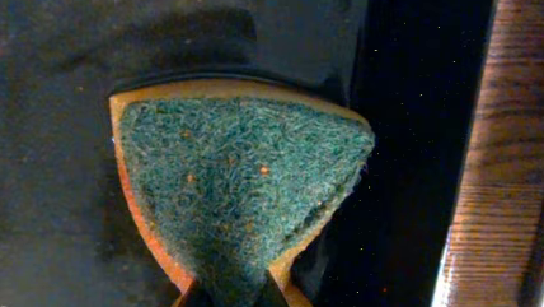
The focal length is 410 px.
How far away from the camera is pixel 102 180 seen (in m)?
0.109

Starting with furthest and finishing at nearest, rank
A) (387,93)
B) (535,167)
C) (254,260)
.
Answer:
1. (535,167)
2. (387,93)
3. (254,260)

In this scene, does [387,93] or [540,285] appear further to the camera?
[540,285]

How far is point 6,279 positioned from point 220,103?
8.2cm

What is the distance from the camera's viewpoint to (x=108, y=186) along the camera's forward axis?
110mm

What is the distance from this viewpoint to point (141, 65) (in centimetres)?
10.4

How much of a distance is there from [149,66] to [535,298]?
14.5cm

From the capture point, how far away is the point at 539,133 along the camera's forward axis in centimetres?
13.2

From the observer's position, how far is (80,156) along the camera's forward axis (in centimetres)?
10.6

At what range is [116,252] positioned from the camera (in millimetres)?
114

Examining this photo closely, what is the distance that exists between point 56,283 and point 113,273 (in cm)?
1.6

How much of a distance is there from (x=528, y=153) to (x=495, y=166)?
1.1cm

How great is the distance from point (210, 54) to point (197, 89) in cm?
2.1

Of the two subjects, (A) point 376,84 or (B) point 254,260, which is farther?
(A) point 376,84

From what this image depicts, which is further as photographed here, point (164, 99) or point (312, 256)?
point (312, 256)

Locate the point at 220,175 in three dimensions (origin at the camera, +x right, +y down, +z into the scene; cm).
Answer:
(-1.1, 0.4, 8.4)

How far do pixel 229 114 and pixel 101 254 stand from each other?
61 mm

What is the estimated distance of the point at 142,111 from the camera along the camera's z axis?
8.4 cm

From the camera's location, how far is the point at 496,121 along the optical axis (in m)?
0.129

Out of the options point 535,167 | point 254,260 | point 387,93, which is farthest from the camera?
point 535,167

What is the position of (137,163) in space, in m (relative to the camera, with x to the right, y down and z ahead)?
(-0.028, 0.002, 0.085)

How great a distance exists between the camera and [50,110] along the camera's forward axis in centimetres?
10.2

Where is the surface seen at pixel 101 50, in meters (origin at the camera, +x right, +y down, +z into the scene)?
(-0.044, -0.026, 0.102)
